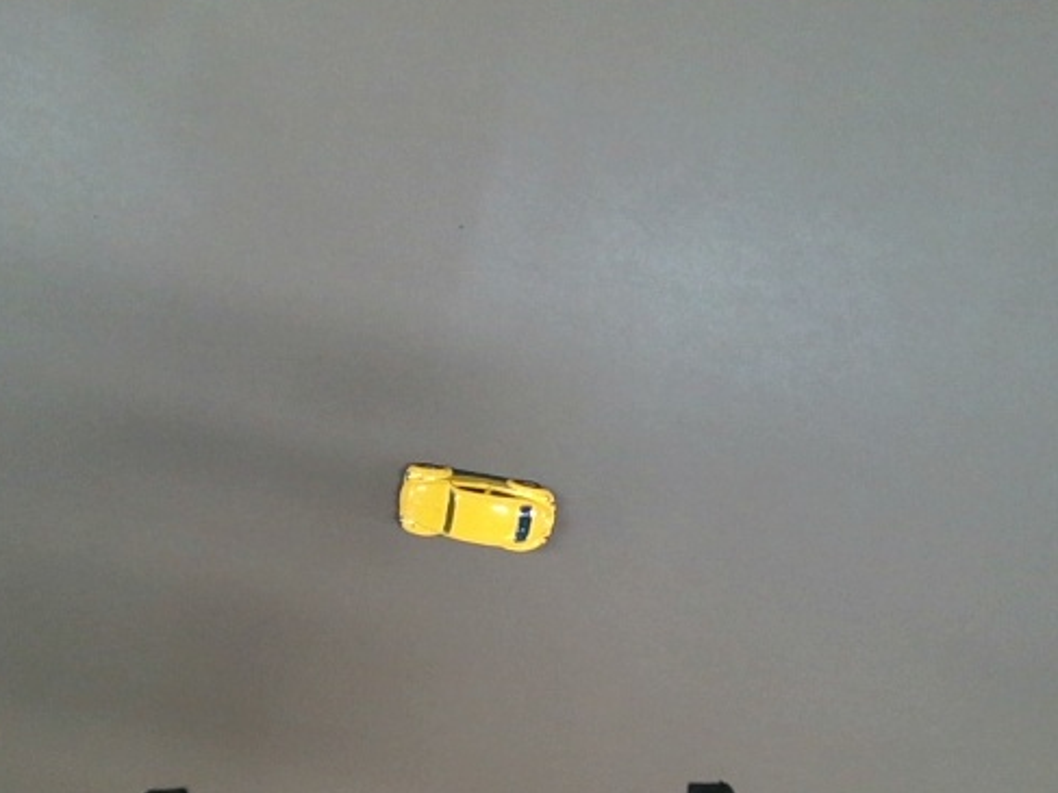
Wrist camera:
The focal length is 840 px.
Side to side, the width of the yellow beetle car at pixel column 461, row 505 is about 4.5 centimeters.
The physical length of the yellow beetle car at pixel column 461, row 505 comes to roughly 10.2 centimeters.
